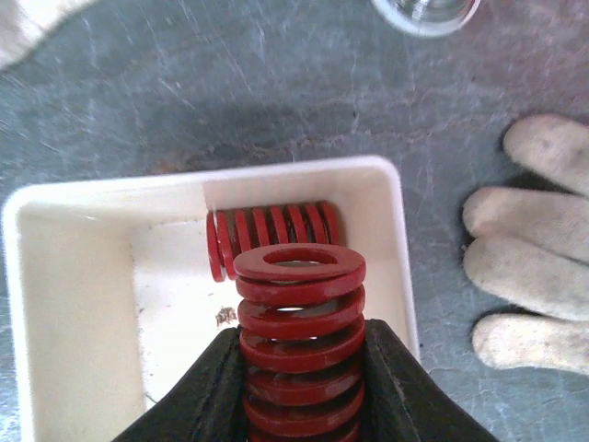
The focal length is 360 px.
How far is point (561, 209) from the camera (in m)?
0.163
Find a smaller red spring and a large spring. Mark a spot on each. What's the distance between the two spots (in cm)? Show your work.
Smaller red spring: at (311, 221), depth ≈ 14.2 cm
Large spring: at (299, 313), depth ≈ 7.9 cm
Offset across the image ≈ 2.1 cm
Depth offset = 14.2 − 7.9 = 6.3 cm
Total distance = √(offset across the image² + depth offset²) = √(2.1² + 6.3²) = 6.6 cm
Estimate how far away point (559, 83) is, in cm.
19.2
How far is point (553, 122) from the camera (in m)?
0.175
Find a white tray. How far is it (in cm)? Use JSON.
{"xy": [98, 272], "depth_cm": 13.2}
